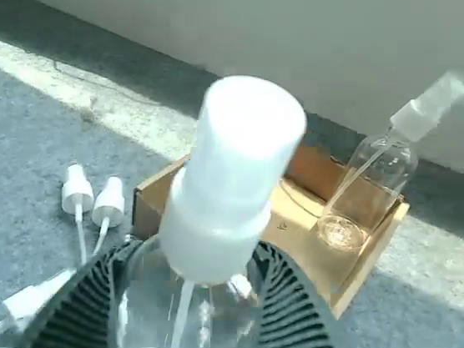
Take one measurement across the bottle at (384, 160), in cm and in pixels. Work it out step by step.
Actual size ≈ 14.3 cm
Edges: (330, 245), (434, 82)
Size in the image = √((434 − 330)² + (245 − 82)²) = 193 px
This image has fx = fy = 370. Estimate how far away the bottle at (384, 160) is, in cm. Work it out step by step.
Depth = focal length × actual size / size in the image = 370 × 14.3 / 193 = 27.4 cm
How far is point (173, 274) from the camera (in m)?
0.098
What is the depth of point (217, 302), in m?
0.095
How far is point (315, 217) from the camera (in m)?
0.326
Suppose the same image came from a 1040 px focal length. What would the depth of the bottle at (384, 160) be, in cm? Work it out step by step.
Depth = focal length × actual size / size in the image = 1040 × 14.3 / 193 = 77.1 cm
